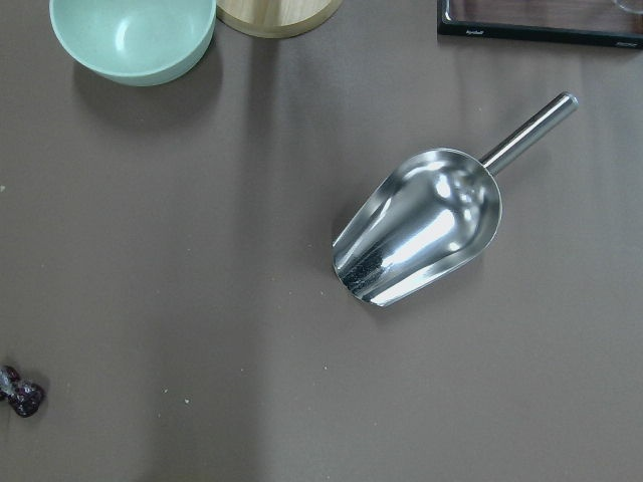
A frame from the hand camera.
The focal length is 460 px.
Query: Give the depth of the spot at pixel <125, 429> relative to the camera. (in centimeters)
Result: roughly 37.9 centimeters
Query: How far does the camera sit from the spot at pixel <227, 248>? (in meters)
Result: roughly 0.406 meters
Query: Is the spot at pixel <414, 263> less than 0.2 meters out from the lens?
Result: no
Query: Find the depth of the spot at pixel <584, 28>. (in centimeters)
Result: roughly 43.6 centimeters
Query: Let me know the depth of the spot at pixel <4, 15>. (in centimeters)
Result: roughly 43.5 centimeters
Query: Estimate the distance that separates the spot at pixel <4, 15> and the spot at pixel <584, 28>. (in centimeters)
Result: roughly 54.7 centimeters
